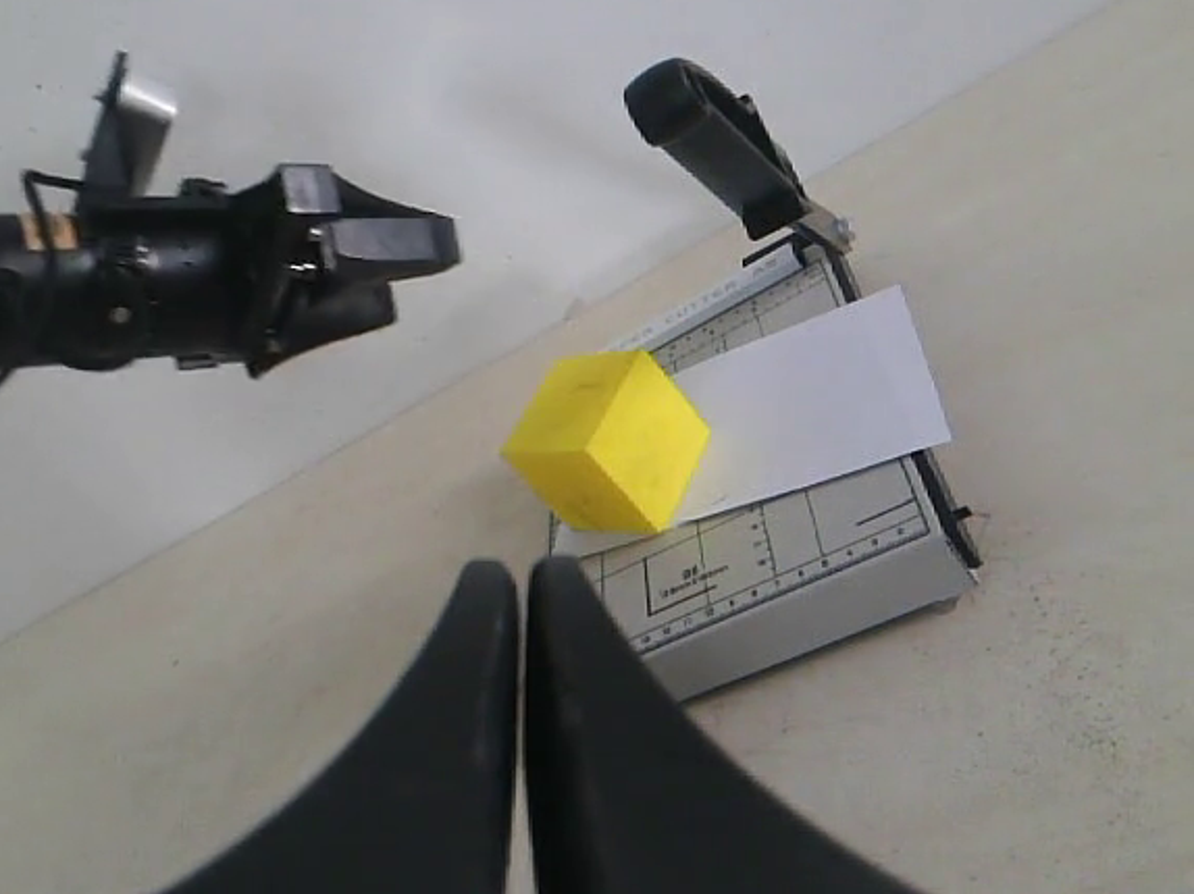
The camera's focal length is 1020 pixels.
Prompt: Quick one: is the cube under 6 cm wide?
Response: no

Prompt: What distance separates the cube at pixel (608, 441) from the paper at pixel (826, 400)?
Response: around 10.0 cm

